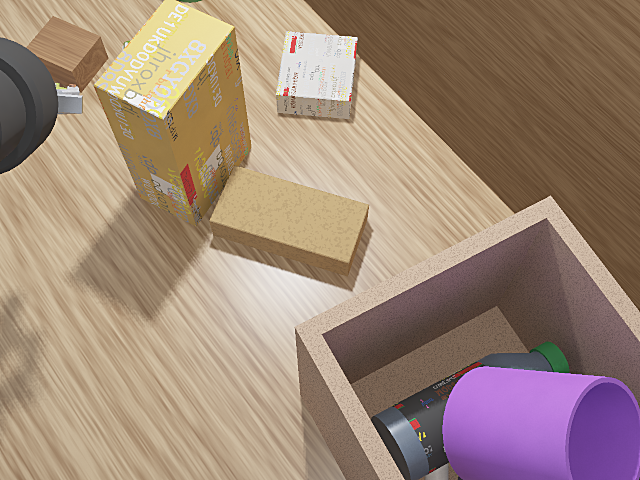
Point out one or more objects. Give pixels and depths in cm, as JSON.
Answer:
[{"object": "block", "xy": [69, 52], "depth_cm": 77.1}]

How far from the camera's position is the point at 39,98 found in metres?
0.471

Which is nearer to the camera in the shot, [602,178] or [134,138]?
[134,138]

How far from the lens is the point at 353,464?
1.784 ft

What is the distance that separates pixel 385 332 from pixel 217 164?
0.231 metres

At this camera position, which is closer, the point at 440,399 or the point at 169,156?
the point at 440,399

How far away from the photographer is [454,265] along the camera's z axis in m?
0.524

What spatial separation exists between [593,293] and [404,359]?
0.191 m

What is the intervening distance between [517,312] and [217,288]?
259 millimetres

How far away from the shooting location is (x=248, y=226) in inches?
27.27

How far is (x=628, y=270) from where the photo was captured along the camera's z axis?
1249 millimetres

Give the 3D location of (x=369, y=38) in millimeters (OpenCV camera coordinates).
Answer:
(95, -387, 1519)

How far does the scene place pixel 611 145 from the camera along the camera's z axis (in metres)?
1.109

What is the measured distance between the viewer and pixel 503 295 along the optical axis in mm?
666

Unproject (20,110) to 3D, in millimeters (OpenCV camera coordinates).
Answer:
(-172, -74, 454)

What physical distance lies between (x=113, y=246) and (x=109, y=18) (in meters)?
0.268

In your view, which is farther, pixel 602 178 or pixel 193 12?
pixel 602 178

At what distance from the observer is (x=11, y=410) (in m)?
0.652
